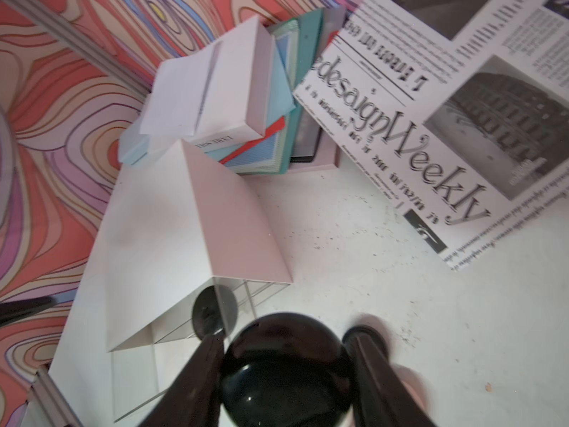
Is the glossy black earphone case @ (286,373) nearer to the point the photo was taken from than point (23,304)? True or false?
True
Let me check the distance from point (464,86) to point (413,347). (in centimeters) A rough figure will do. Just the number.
24
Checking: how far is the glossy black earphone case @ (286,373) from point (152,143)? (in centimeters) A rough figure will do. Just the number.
51
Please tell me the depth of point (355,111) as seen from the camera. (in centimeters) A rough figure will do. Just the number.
26
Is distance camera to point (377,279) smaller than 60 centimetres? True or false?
True
